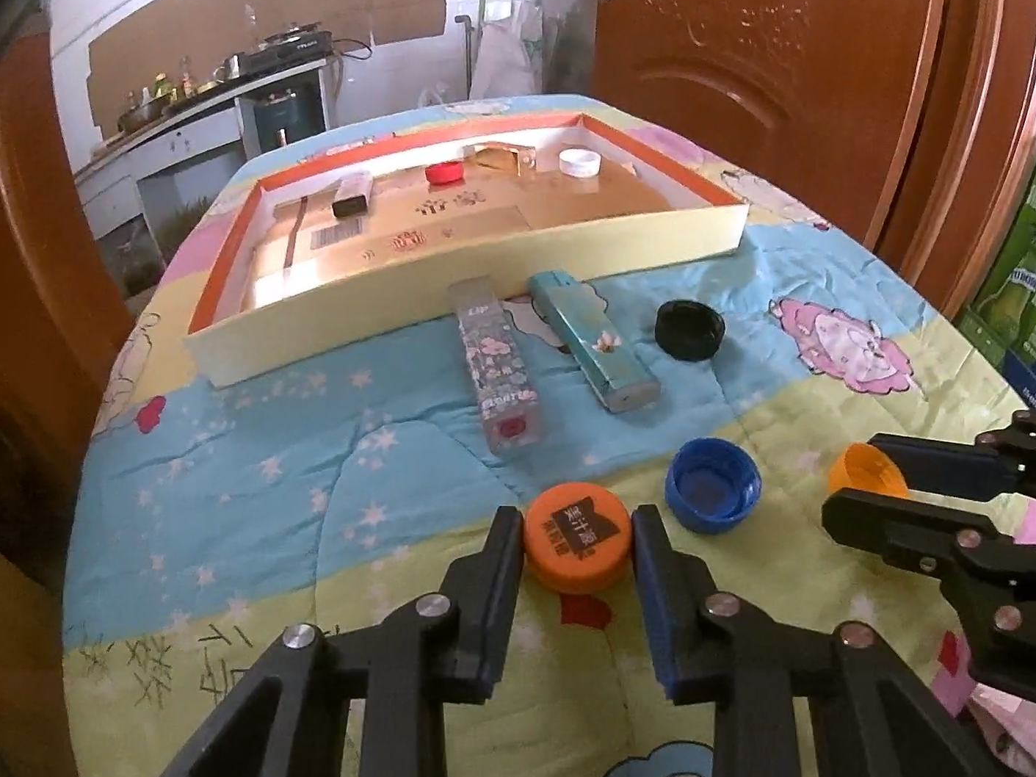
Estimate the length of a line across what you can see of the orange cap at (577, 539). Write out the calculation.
True size ~ 3.1 cm
Opposite edges: (577, 482), (577, 593)
Apparent size = 593 - 482 = 111 px
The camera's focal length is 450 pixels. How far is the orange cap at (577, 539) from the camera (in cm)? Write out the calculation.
Depth = focal length * true size / apparent size = 450 * 3.1 / 111 = 12.6 cm
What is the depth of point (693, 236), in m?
0.231
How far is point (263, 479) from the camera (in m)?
0.136
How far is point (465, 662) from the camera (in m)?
0.068
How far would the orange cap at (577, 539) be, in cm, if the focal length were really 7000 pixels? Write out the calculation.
Depth = focal length * true size / apparent size = 7000 * 3.1 / 111 = 195.5 cm
